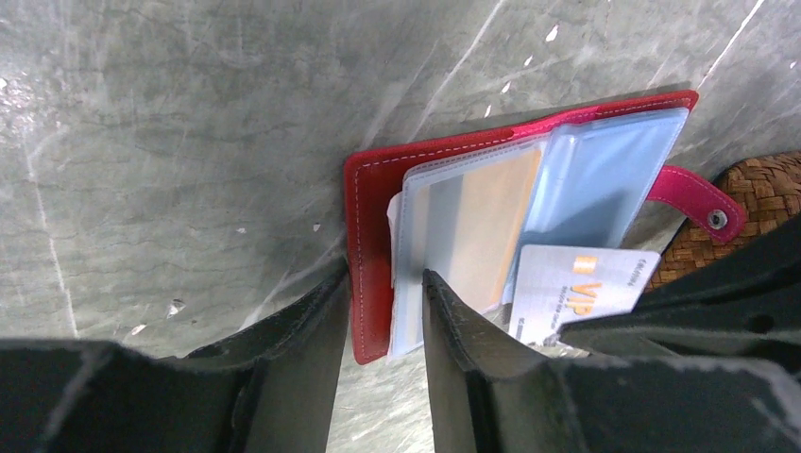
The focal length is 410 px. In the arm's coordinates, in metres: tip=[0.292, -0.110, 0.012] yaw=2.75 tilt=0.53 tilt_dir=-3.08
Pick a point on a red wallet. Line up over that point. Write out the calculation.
Red wallet: at (376, 167)
Where the gripper would land: (378, 270)
Gap right in the picture ≈ 0.000 m
Gap up in the picture ≈ 0.043 m
Picture right, in the arm's axes = (cos(yaw), sin(yaw)) = (cos(2.75), sin(2.75)) = (-0.924, 0.382)
Picture up, in the arm's axes = (-sin(yaw), cos(yaw)) = (-0.382, -0.924)
Move = gap right × picture right + gap up × picture up = 0.000 × (-0.924, 0.382) + 0.043 × (-0.382, -0.924) = (-0.016, -0.040) m
New position = tip + move = (0.292, -0.110) + (-0.016, -0.040) = (0.276, -0.150) m
Distance to move = √((-0.016)² + (-0.040)²) = 0.043 m
Lined up before moving (within 0.02 m)? 0.043 ≥ 0.02, so no
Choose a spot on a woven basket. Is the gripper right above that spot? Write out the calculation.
Woven basket: at (760, 181)
Where the gripper would land: (378, 270)
Gap right in the picture ≈ 0.240 m
Gap up in the picture ≈ -0.017 m (measured parallel to the ground, though from here the point appears above the landing spot)
Picture right, in the arm's axes = (cos(yaw), sin(yaw)) = (cos(2.75), sin(2.75)) = (-0.924, 0.382)
Picture up, in the arm's axes = (-sin(yaw), cos(yaw)) = (-0.382, -0.924)
Move = gap right × picture right + gap up × picture up = 0.240 × (-0.924, 0.382) + (-0.017) × (-0.382, -0.924) = (-0.215, 0.107) m
New position = tip + move = (0.292, -0.110) + (-0.215, 0.107) = (0.077, -0.003) m
Distance to move = √((-0.215)² + 0.107²) = 0.240 m
Lined up (within 0.02 m)? 0.240 ≥ 0.02, so no
